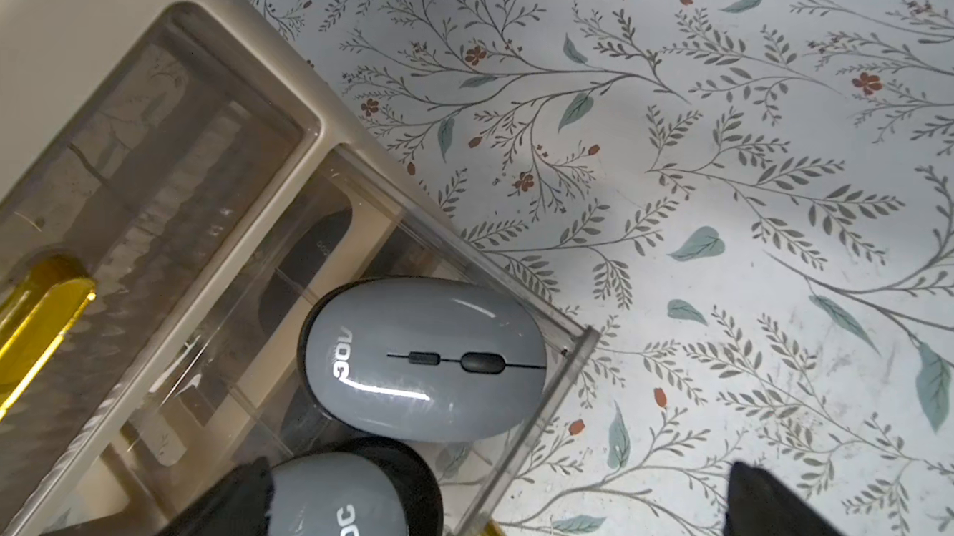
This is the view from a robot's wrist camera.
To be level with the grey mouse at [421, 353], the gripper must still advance 7.9 centimeters.
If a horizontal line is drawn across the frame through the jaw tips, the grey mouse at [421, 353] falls above it.
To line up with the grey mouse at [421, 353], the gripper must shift left.
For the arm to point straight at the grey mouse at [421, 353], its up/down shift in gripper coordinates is 3.6 centimeters down.
